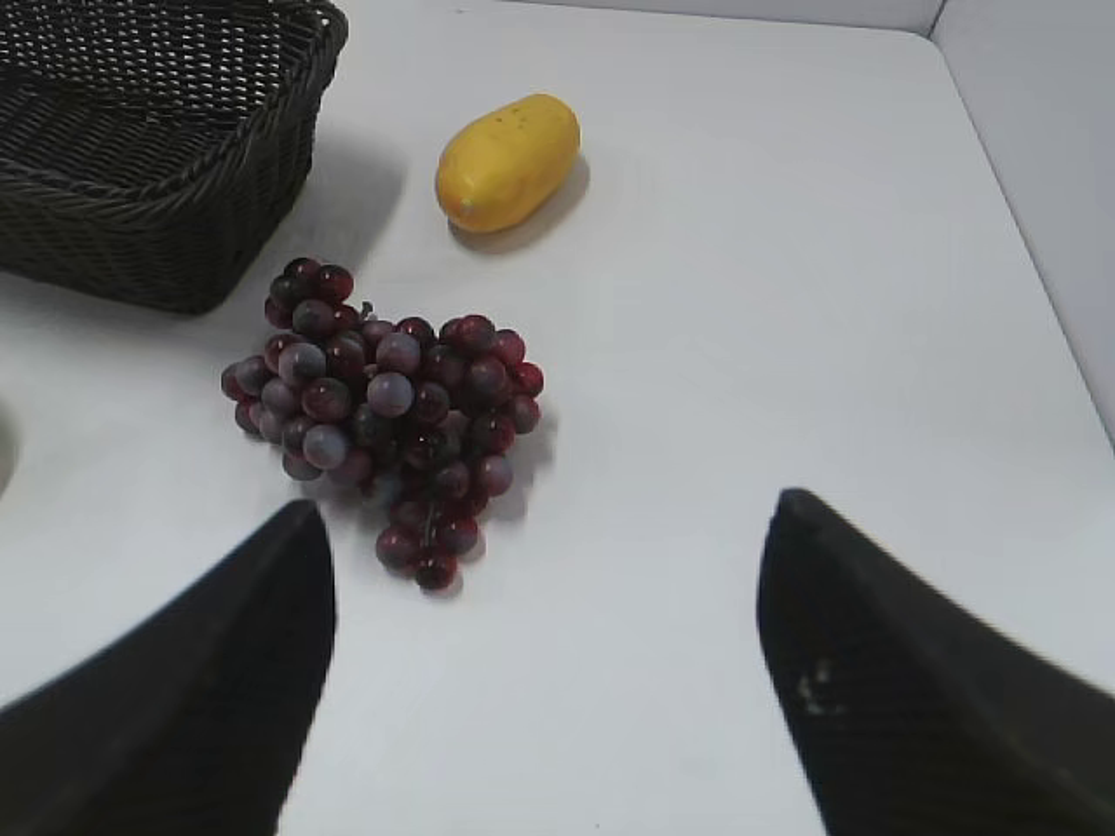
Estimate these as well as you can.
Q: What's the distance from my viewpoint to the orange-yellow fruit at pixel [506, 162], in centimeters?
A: 47.4
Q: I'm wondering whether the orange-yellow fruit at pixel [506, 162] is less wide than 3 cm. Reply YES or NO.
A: NO
